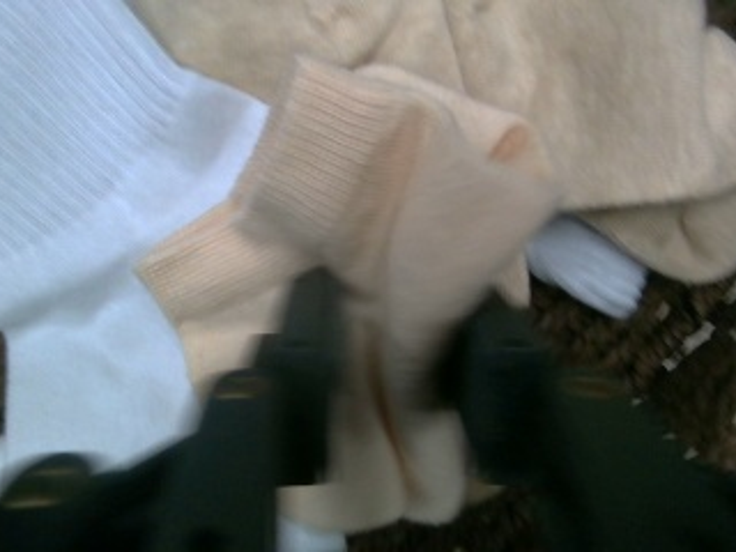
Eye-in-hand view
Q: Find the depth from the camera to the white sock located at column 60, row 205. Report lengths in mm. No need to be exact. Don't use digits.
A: One hundred seven millimetres
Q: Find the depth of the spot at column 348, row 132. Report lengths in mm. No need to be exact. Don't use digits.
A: Seventy-eight millimetres
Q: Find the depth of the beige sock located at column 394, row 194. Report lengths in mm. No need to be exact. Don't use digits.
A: Eighty-two millimetres
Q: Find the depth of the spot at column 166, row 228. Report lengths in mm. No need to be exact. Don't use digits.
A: One hundred fourteen millimetres
